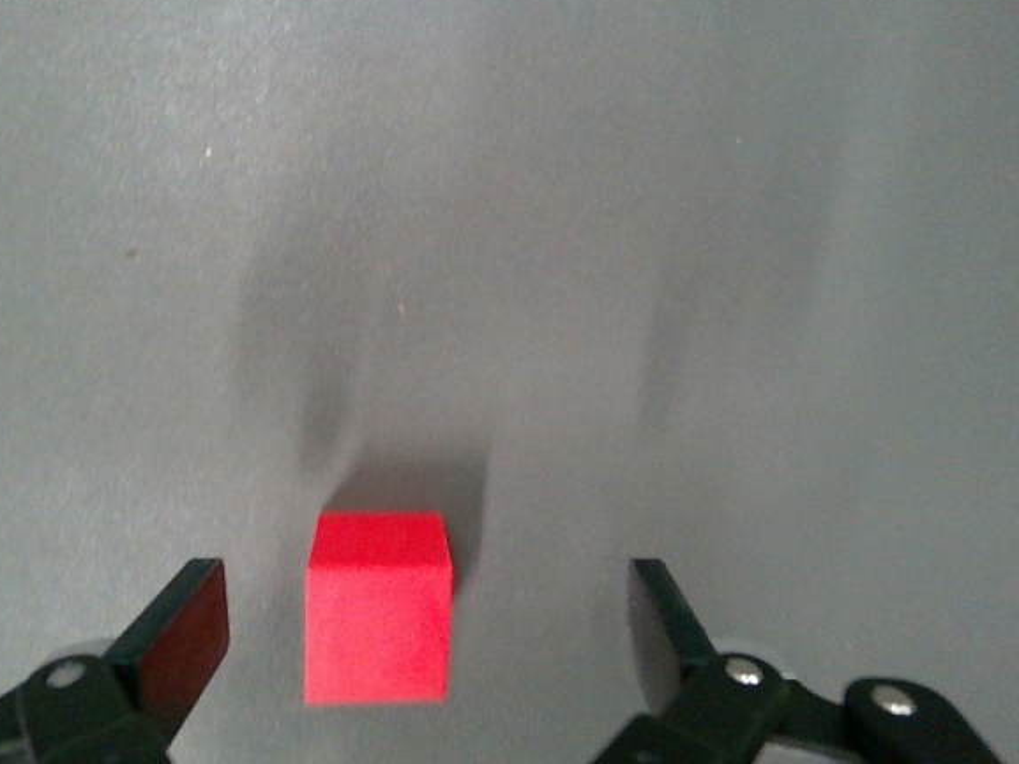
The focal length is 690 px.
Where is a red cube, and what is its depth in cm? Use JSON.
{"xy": [380, 570], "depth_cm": 15.7}
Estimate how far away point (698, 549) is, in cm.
20.8
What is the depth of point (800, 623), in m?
0.21
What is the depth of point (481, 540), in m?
0.20
